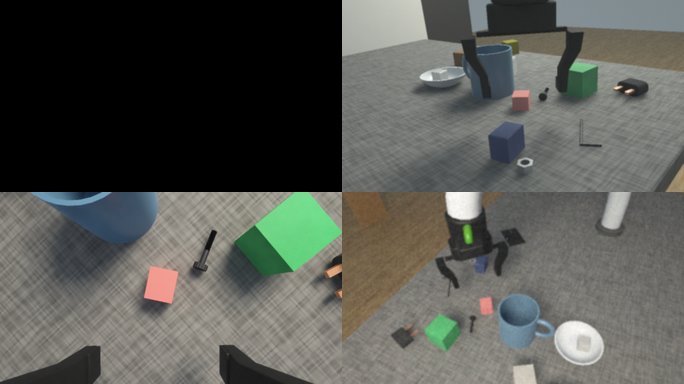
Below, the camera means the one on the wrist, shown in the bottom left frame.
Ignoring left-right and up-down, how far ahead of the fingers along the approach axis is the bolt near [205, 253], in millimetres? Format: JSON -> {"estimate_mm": 35}
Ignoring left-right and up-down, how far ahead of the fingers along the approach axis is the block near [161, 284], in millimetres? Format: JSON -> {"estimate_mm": 23}
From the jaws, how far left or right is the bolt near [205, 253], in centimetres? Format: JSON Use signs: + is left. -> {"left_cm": -4.2}
